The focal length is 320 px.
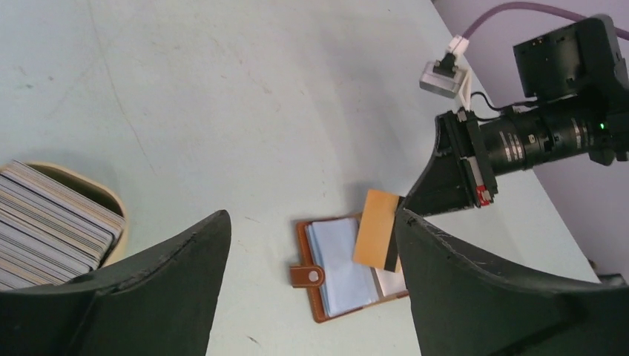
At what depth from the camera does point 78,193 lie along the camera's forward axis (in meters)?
0.237

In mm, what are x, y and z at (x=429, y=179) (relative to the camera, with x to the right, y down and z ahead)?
(120, 0, 337)

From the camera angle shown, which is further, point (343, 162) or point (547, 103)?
point (343, 162)

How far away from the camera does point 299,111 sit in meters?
0.420

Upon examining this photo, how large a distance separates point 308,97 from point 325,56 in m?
0.095

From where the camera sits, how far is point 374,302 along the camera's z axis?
0.350m

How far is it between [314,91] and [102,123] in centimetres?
25.8

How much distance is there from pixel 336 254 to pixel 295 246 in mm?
45

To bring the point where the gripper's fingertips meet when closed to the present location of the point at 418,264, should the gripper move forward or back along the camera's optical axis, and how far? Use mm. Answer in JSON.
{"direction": "back", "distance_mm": 33}

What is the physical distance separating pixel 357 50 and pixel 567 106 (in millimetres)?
328

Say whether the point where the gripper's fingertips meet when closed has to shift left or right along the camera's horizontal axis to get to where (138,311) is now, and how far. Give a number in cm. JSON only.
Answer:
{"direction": "left", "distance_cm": 3.9}

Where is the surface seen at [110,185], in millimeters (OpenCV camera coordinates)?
(-186, 5, 286)

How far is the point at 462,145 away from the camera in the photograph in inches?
12.32

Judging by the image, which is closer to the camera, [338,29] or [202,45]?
[202,45]

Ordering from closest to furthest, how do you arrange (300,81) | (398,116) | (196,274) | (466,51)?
(196,274), (300,81), (398,116), (466,51)

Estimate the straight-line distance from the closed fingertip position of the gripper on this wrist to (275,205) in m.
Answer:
0.205

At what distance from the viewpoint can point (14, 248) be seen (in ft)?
0.658

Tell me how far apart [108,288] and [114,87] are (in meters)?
0.330

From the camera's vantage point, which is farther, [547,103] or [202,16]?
[202,16]

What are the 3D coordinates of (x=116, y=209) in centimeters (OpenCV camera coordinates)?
(-15.4, 2.3, 24.4)

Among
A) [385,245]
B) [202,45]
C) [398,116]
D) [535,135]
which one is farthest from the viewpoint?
[398,116]

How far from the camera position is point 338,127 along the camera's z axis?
0.439 meters

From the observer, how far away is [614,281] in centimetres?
59.1

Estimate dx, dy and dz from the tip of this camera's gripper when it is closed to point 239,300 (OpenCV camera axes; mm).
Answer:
(-70, 95, 145)

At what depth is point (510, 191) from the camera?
1.833 ft

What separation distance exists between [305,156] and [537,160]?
24.3cm

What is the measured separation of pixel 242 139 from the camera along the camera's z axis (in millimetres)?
365
